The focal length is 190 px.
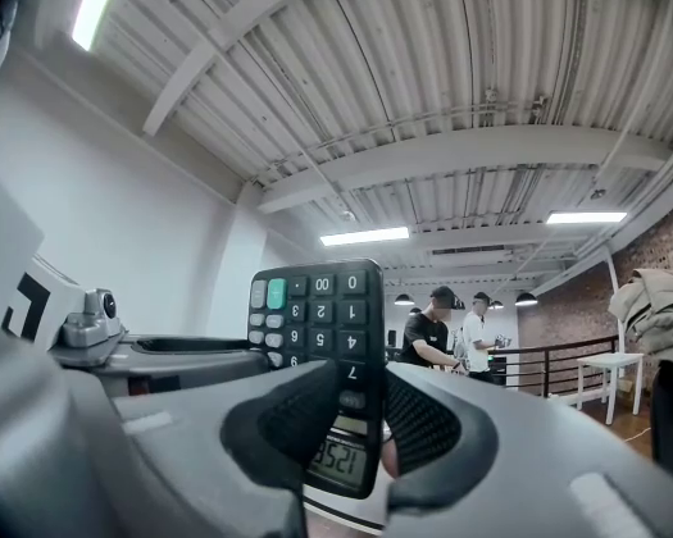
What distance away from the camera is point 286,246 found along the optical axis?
3.362m

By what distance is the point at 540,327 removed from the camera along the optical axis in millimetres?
3509

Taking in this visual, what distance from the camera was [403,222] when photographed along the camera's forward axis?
9.811 feet

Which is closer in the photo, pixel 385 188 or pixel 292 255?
pixel 385 188

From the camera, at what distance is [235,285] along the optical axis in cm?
223.0

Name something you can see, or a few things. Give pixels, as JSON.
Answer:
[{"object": "calculator", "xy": [322, 331]}]

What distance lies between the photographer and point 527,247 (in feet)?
8.965

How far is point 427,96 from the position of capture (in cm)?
117.1

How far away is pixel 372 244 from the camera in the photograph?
143.64 inches

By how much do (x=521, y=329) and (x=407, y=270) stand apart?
3810mm

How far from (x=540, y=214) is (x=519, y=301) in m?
2.209

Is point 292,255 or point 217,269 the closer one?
point 217,269

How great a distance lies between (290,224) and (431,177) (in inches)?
91.98

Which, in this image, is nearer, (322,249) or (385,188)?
(385,188)

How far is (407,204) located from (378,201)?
40.5 cm

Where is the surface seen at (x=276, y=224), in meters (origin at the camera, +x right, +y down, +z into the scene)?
(-0.975, -0.708, 3.062)

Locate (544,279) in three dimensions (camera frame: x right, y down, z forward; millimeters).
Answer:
(5681, 279, 3564)

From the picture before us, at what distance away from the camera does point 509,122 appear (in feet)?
3.563
